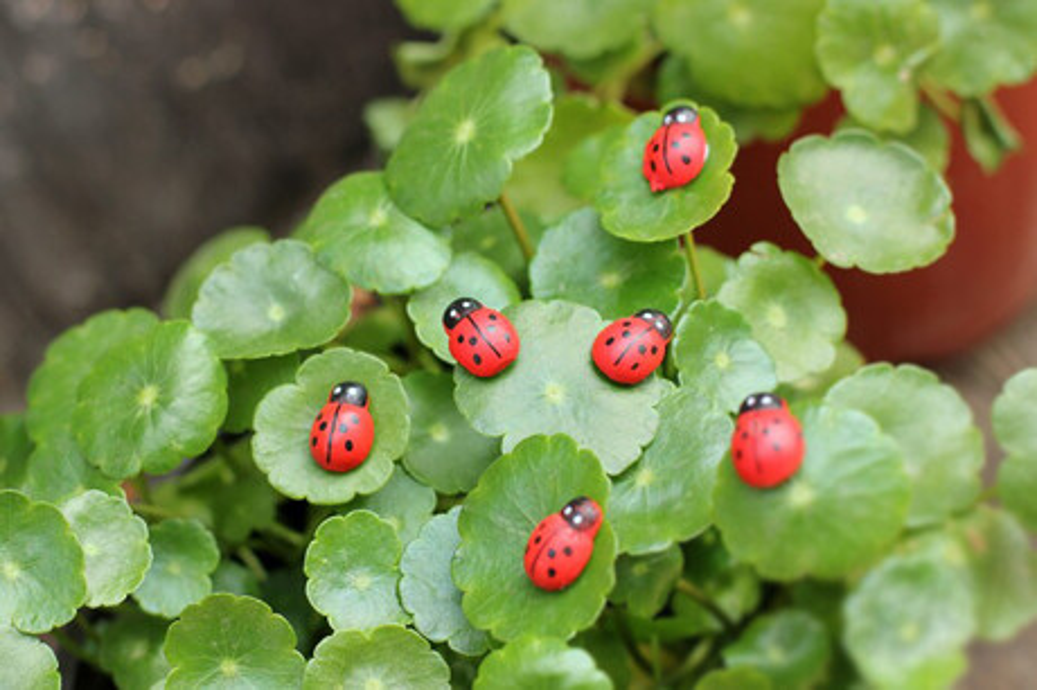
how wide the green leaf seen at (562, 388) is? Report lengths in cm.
2.9 cm

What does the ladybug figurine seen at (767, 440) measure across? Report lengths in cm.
0.9 cm

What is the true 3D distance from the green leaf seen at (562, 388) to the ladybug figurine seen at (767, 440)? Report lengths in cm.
3.9 cm

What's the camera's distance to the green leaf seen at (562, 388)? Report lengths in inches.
10.1 in

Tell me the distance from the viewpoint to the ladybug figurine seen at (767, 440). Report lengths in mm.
227 mm

